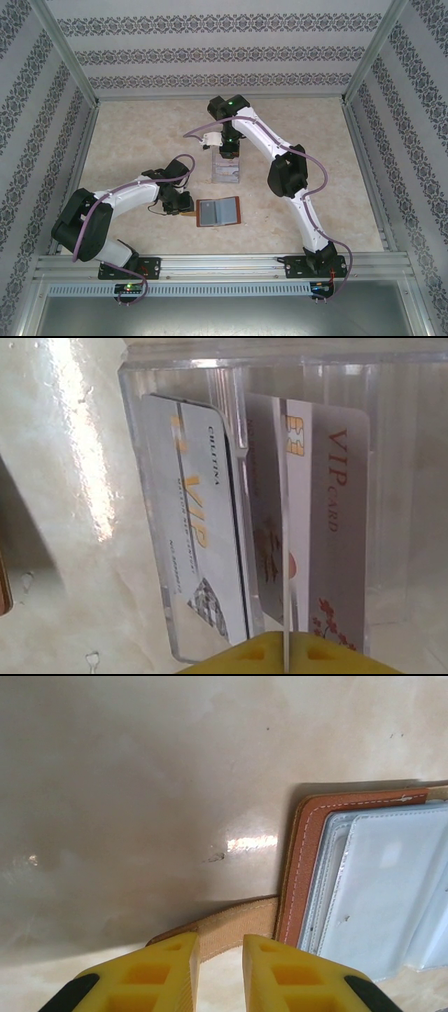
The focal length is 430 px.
How far ahead of your fingertips is the whitish credit cards seen at (x=195, y=532), counting only the way the gripper faces? A rough figure will do.
approximately 6 cm

Lateral offset, tool tip to the whitish credit cards seen at (x=195, y=532)? A rough figure will do.
left 3 cm

